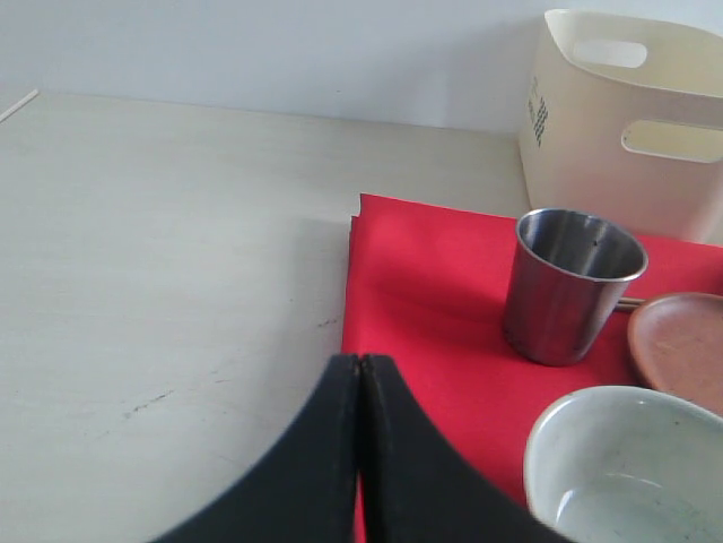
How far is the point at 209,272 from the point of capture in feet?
1.396

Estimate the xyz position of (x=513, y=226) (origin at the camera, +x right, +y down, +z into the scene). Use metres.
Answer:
(0.122, -0.016, 0.443)

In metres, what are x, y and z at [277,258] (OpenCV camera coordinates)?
(-0.066, 0.010, 0.446)

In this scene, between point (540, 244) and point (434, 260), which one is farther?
point (434, 260)

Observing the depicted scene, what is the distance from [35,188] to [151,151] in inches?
4.53

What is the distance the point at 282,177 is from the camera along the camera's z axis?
0.555 m

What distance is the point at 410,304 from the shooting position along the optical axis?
0.401 metres

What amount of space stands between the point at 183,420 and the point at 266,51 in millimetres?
448

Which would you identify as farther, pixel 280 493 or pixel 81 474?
pixel 81 474

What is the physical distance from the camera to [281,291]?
0.414 m

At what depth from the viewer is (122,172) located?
53.4cm

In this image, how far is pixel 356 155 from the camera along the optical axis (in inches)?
23.80

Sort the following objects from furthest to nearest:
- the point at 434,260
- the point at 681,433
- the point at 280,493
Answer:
the point at 434,260 > the point at 681,433 > the point at 280,493

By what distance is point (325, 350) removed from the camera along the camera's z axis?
369 mm

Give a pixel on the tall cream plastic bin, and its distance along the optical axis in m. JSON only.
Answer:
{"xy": [633, 113], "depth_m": 0.419}

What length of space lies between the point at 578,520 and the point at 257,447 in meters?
0.169

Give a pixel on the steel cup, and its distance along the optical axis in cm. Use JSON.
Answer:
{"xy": [569, 283], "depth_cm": 31.3}

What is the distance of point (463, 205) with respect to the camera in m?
0.540

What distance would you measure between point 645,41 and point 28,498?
0.672 meters

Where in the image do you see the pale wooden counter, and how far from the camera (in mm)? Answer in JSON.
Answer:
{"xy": [168, 226], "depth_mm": 469}
